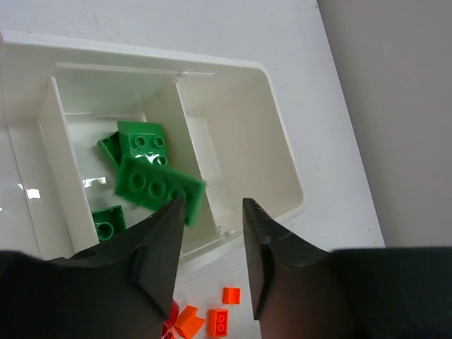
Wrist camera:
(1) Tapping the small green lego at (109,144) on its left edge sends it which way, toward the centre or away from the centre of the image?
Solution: toward the centre
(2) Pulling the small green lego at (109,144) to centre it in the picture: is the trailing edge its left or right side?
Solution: left
